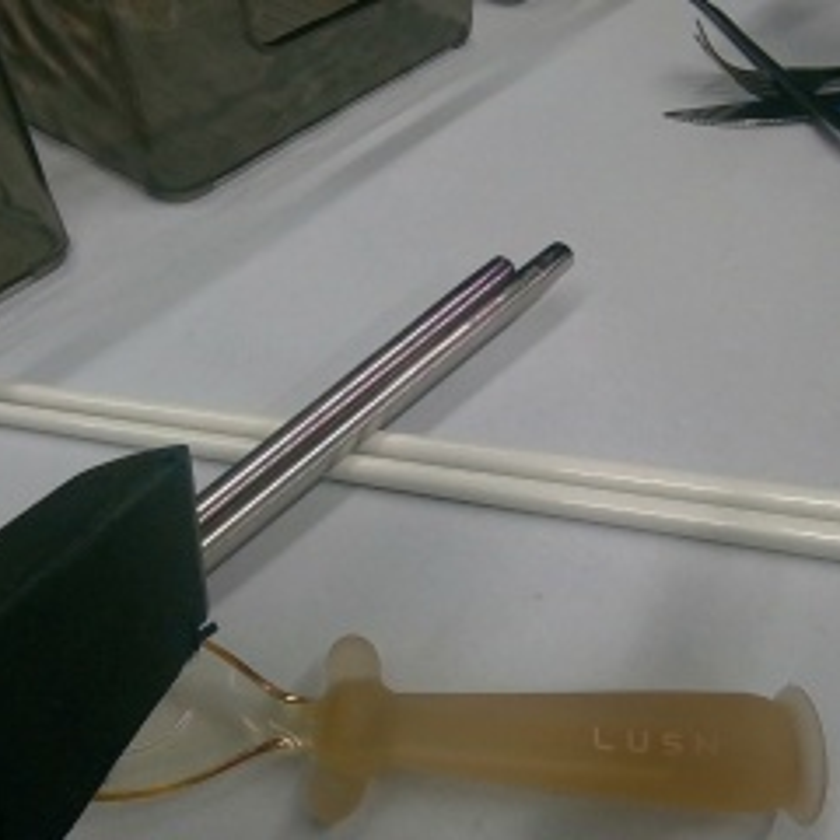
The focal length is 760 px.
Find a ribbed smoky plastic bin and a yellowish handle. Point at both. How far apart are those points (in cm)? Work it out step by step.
Ribbed smoky plastic bin: at (173, 85), depth ≈ 18.8 cm
Yellowish handle: at (687, 750), depth ≈ 11.9 cm
Offset across the image ≈ 17.5 cm
Depth offset = 18.8 - 11.9 = 6.9 cm
Total distance = √(offset across the image² + depth offset²) = √(17.5² + 6.9²) = 18.8 cm
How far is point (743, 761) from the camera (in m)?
0.119
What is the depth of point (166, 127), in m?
0.194
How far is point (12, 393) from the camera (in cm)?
16.3
